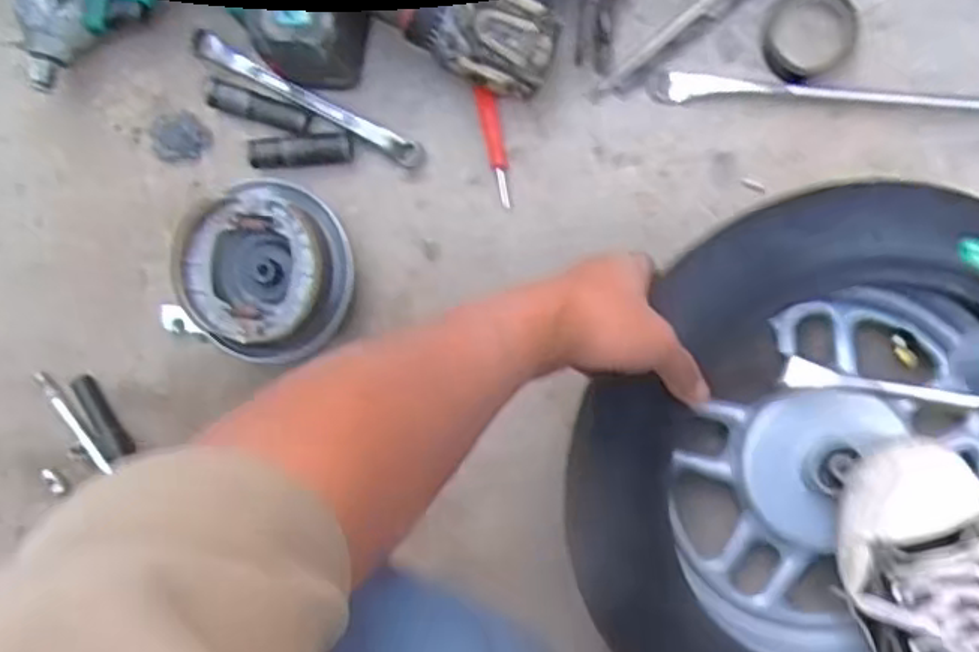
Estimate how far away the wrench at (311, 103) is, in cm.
60.8
